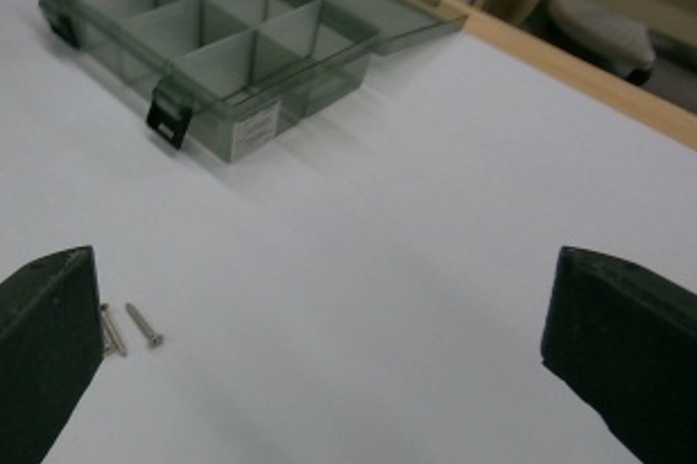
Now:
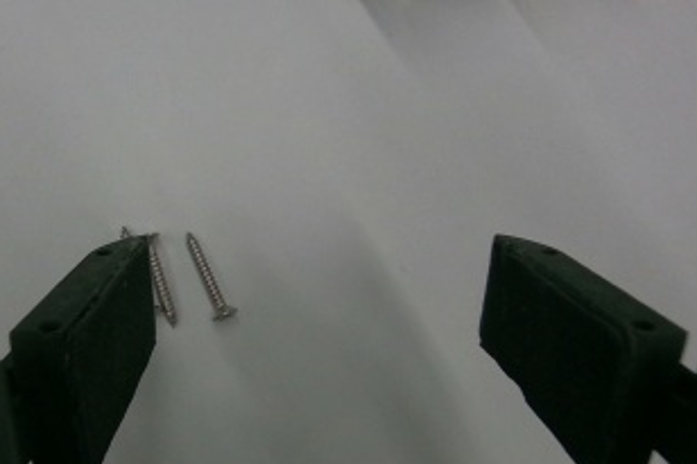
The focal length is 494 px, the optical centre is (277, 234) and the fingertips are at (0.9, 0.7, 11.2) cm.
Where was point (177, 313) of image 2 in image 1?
[127, 349]
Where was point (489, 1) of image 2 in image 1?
[282, 159]
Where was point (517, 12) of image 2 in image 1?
[300, 162]
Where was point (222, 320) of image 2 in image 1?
[156, 346]
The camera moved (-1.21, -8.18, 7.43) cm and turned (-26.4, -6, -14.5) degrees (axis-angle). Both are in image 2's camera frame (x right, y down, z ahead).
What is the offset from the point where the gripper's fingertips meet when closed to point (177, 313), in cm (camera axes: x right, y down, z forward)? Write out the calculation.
Match in image 1: (127, 349)
Lens distortion: small
Without the rotation = (127, 349) rotated by (26.4, 6, 14.5) degrees = (186, 85)
Disparity in y = 85 - 313 = -228 px
Pixels from centre = 85 - 234 = -149 px
Depth = (focal length · move down - pixels from centre · move ahead) / disparity = (494 · (-8.18) - (-149) · 7.43) / (-228) = (-4040.92 - (-1107.07)) / (-228) = -2933.85 / (-228) = 12.9 cm
Right of the camera = (x - centre x) · depth / focal length = (177 - 277) · 12.9 / 494 = -2.6 cm
Down from the camera = (y - centre y) · depth / focal length = (313 - 234) · 12.9 / 494 = 2.1 cm
From the fingertips = (right, down, depth) - fingertips = (-2.6, 2.1, 12.9) - (0.9, 0.7, 11.2) = (-3.5, 1.4, 1.7) cm
Between the fingers? no
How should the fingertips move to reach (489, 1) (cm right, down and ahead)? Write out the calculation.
Match in image 1: (282, 159)
Lens distortion: small
Without the rotation = (282, 159) rotated by (26.4, 6, 14.5) degrees = (397, -99)
Disparity in y = -99 - 1 = -100 px
Pixels from centre = -99 - 234 = -333 px
Depth = (focal length · move down - pixels from centre · move ahead) / disparity = (494 · (-8.18) - (-333) · 7.43) / (-100) = (-4040.92 - (-2474.19)) / (-100) = -1566.73 / (-100) = 15.7 cm
Right of the camera = (x - centre x) · depth / focal length = (489 - 277) · 15.7 / 494 = 6.7 cm
Down from the camera = (y - centre y) · depth / focal length = (1 - 234) · 15.7 / 494 = -7.4 cm
From the fingertips = (right, down, depth) - fingertips = (6.7, -7.4, 15.7) - (0.9, 0.7, 11.2) = (5.8, -8.1, 4.5) cm
Between the fingers? no
